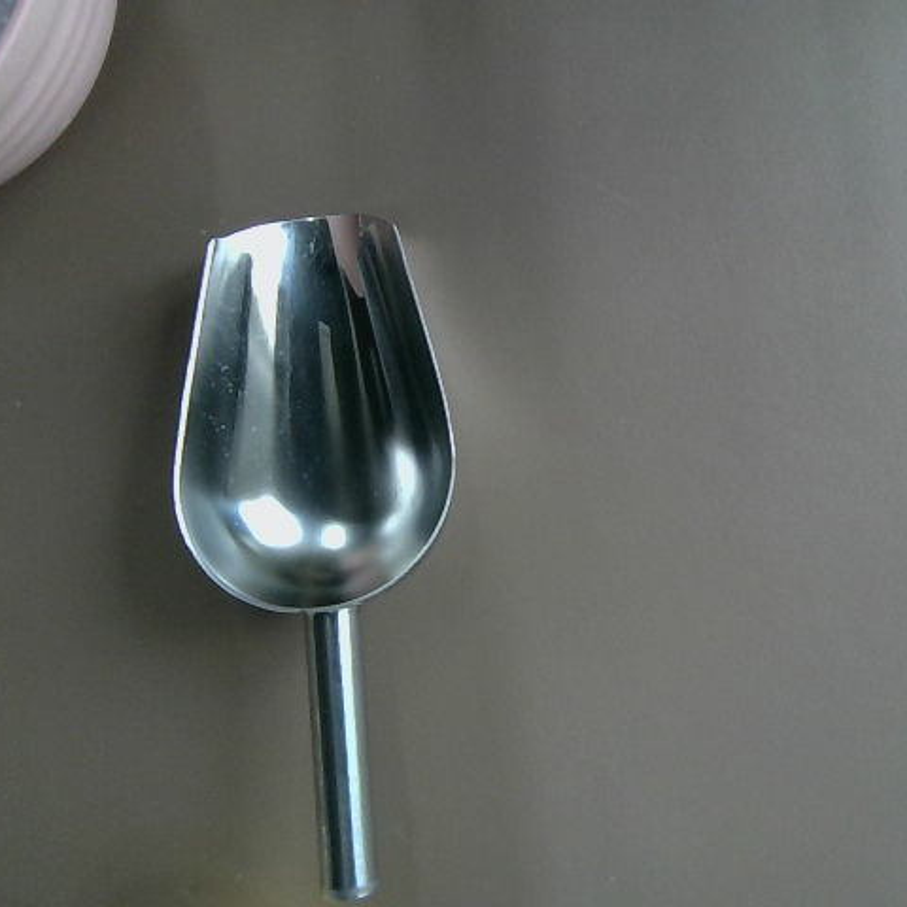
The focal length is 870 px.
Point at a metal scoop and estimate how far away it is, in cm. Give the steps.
Pixel: (320, 435)
Opposite edges: (193, 557), (424, 557)
Span in the image = 424 - 193 = 231 px
Actual span: about 7.7 cm
Depth = focal length * actual span / span in the image = 870 * 7.7 / 231 = 29.0 cm
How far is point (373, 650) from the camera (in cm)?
33.6
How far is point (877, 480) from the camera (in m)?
0.328
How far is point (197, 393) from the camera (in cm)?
30.8
